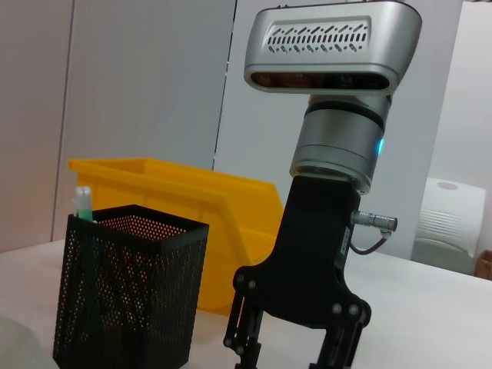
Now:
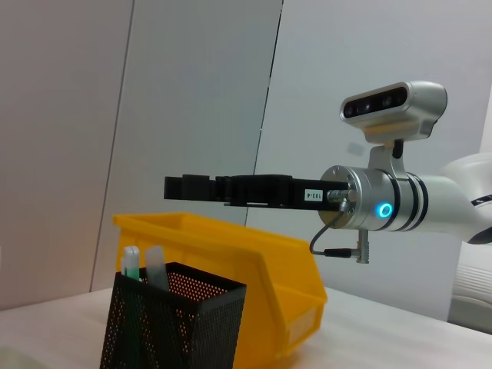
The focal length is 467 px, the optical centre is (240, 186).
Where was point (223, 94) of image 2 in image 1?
[184, 32]
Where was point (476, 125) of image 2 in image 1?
[442, 64]
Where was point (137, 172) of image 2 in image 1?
[94, 116]
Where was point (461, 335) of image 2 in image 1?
[423, 271]
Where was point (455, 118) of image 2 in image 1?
[422, 57]
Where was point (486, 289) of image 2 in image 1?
[446, 230]
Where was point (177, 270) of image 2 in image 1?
[137, 212]
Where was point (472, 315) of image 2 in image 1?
[433, 255]
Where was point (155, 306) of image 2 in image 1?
[112, 247]
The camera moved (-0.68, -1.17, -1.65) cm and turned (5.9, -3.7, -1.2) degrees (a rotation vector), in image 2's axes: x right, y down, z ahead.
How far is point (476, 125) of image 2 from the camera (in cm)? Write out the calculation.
Same point in image 1: (442, 64)
Lens distortion: small
Corrected for the turn = (442, 64) rotated by (-5.9, 3.7, 1.2) degrees = (476, 116)
Shift in y = 116 - 125 = -9 px, too small to triangulate
Estimated depth ~ 80.6 cm
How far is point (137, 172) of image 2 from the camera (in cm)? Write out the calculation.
Same point in image 1: (94, 116)
Lens distortion: small
Corrected for the turn = (94, 116) rotated by (-5.9, 3.7, 1.2) degrees = (129, 163)
Shift in y = 163 - 172 = -9 px, too small to triangulate
Estimated depth ~ 66.8 cm
